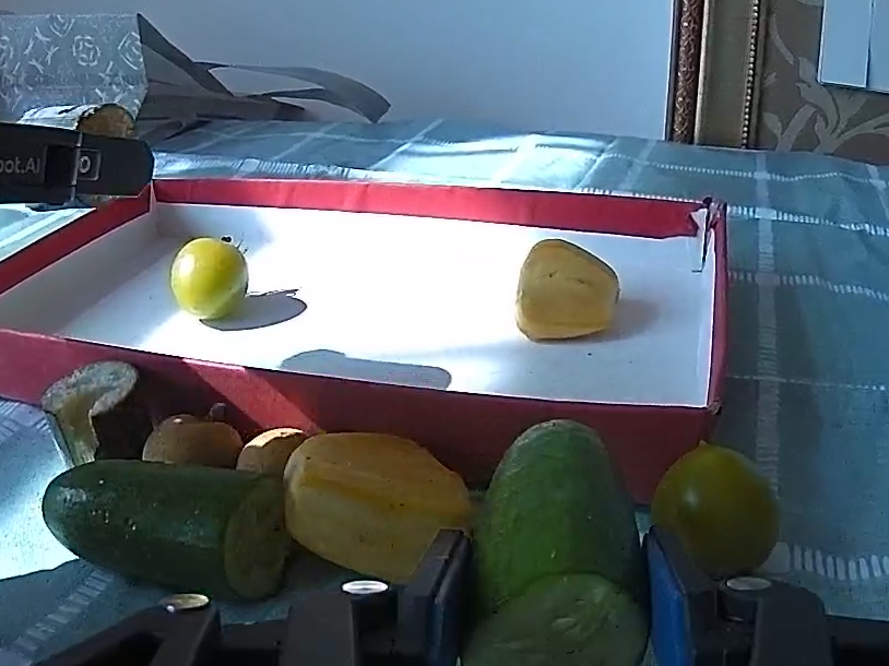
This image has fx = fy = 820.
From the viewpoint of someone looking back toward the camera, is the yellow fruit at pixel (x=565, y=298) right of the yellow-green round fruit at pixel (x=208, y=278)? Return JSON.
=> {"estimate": "no"}
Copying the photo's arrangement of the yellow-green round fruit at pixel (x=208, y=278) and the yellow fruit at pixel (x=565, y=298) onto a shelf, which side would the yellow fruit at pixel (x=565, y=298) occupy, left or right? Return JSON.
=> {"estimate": "right"}
